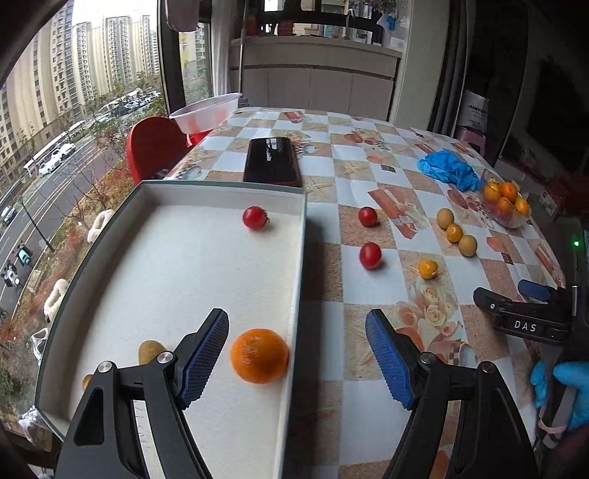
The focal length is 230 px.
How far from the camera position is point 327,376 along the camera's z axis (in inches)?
5.75

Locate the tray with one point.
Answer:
(295, 280)

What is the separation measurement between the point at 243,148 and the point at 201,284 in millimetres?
283

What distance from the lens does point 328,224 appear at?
24.8cm

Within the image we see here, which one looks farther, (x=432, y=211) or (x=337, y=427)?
(x=432, y=211)

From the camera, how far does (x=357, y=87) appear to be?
1219mm

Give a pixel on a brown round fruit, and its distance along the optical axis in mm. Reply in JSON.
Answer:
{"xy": [151, 350], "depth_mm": 119}

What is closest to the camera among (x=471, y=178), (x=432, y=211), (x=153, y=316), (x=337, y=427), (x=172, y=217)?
(x=337, y=427)

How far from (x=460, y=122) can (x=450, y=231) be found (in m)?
1.650

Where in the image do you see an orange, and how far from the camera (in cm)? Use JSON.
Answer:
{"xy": [260, 356], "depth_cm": 12.2}

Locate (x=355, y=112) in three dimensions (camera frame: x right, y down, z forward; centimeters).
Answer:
(42.1, -100.1, 136.6)

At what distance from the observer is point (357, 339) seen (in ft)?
0.545

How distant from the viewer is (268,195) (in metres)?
0.240

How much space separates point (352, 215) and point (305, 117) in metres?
0.396

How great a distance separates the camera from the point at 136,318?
0.155 metres

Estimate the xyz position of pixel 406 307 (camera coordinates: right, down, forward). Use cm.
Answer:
(10.0, 5.0, 18.5)

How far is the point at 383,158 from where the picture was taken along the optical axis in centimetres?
37.4

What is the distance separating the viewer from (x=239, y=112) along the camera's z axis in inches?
20.43

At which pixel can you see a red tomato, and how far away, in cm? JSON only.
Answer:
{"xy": [255, 217], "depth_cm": 22.5}

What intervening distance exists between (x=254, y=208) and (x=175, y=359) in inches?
7.05

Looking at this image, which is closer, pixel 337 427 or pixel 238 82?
pixel 337 427
